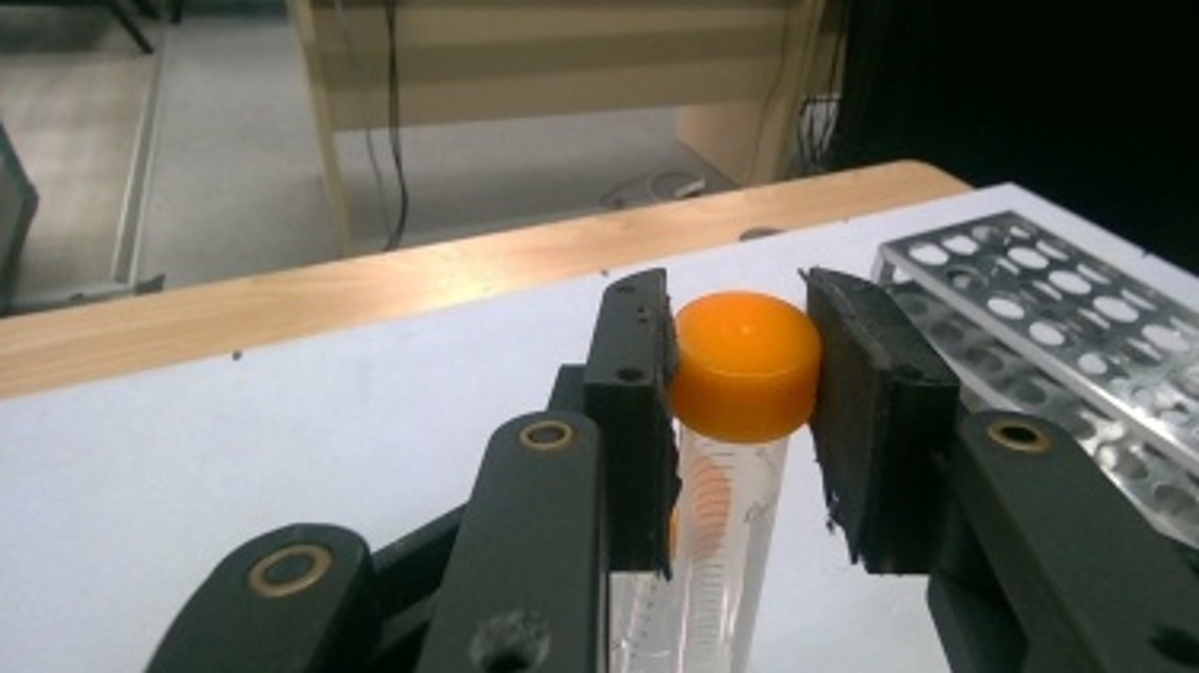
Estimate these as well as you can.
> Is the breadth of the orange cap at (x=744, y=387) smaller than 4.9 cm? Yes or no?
yes
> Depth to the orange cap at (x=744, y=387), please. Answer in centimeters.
9.7 cm
